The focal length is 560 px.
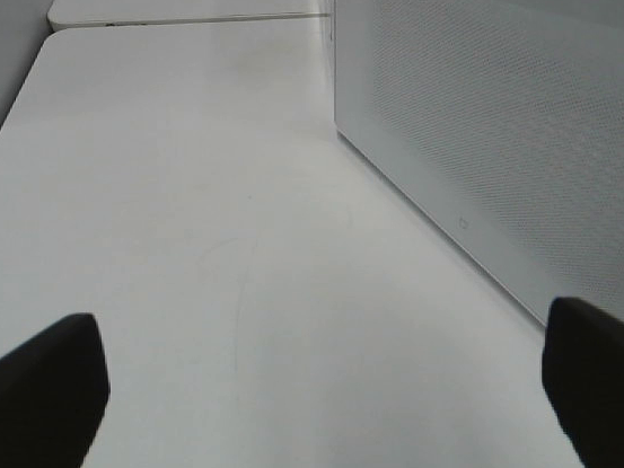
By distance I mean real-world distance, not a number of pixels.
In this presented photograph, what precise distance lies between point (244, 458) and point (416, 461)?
0.107 m

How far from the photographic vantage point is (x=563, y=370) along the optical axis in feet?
0.373

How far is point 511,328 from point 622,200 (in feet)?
0.470

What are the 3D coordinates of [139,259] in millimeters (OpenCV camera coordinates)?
(-140, 21, 459)

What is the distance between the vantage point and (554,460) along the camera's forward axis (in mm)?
345

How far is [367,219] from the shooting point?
0.477m

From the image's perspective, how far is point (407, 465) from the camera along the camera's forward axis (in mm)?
347

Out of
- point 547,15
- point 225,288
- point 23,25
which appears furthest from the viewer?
point 23,25

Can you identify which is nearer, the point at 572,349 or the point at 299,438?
the point at 572,349

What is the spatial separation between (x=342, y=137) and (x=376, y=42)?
0.440ft

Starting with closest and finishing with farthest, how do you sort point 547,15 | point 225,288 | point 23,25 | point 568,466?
point 547,15, point 568,466, point 225,288, point 23,25

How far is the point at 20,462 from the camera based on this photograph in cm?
9.3

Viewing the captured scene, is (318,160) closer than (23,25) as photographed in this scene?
Yes

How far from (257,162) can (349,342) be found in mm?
207

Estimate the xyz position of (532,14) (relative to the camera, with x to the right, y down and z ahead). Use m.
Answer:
(0.116, -0.116, 0.291)

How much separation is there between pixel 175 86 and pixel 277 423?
396 mm

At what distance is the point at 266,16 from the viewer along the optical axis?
698mm

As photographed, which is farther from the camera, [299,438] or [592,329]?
[299,438]

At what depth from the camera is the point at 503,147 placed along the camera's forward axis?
13.88 inches

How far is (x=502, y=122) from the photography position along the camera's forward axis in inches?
13.56

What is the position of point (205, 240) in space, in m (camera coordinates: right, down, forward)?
(-0.089, 0.006, 0.469)

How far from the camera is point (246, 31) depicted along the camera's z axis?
67.9 cm

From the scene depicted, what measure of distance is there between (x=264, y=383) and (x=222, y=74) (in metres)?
0.373
